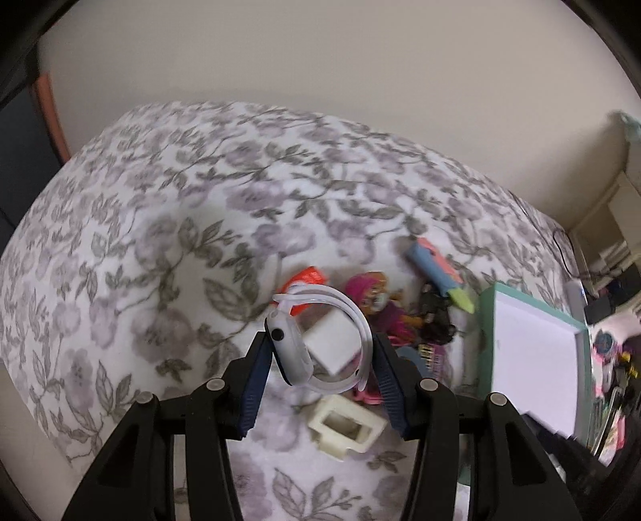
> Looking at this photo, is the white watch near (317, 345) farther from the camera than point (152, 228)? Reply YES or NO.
NO
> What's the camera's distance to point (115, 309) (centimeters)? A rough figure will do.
Depth: 20 cm.
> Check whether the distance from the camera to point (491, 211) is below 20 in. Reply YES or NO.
YES
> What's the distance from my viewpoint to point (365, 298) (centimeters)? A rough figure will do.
Approximately 21 cm.
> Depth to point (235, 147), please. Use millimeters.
Maybe 342 mm.
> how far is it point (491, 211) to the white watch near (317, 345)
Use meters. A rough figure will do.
Around 0.39 m.
